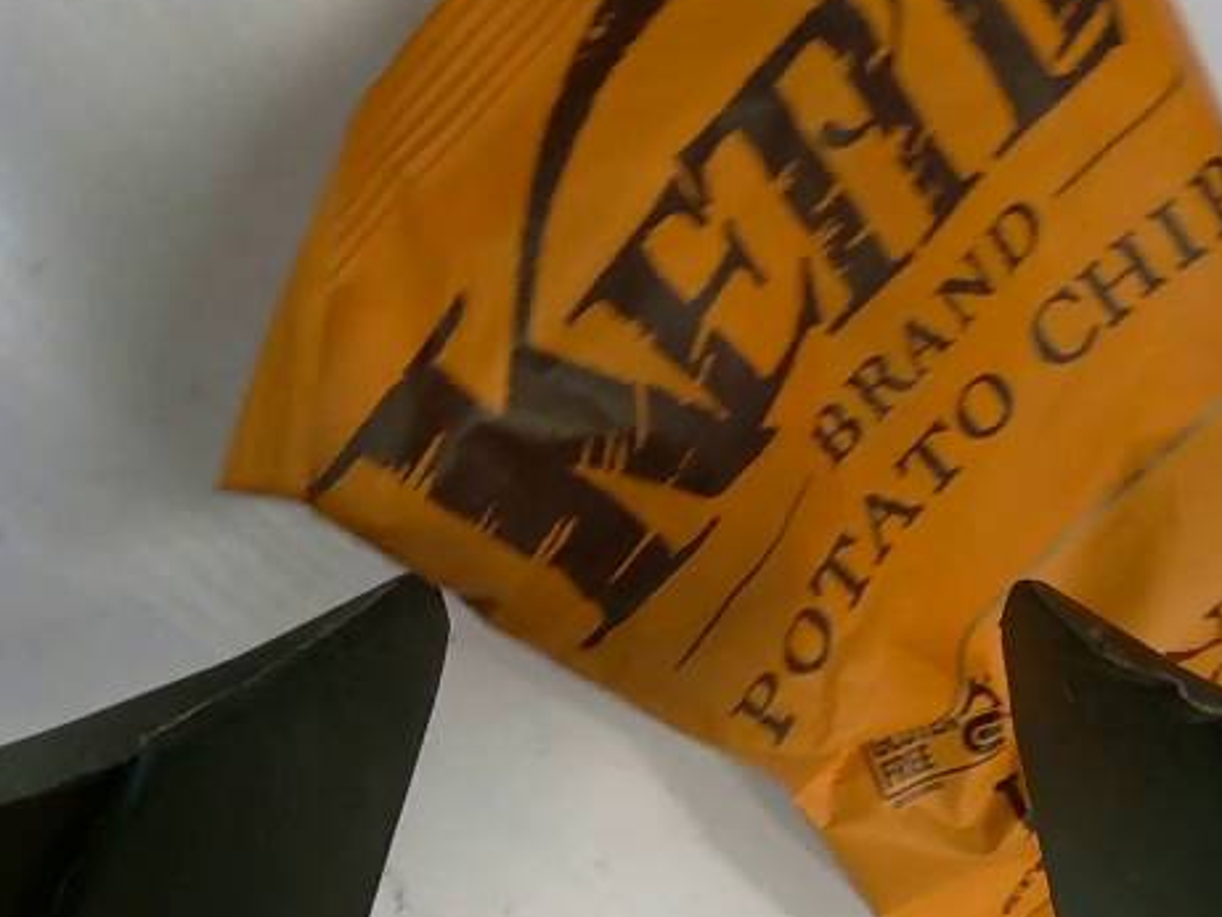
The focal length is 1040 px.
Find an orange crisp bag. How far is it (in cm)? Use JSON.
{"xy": [796, 276], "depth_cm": 15.3}
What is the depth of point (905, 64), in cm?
15.1
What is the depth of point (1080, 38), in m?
0.161
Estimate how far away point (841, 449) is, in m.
0.168
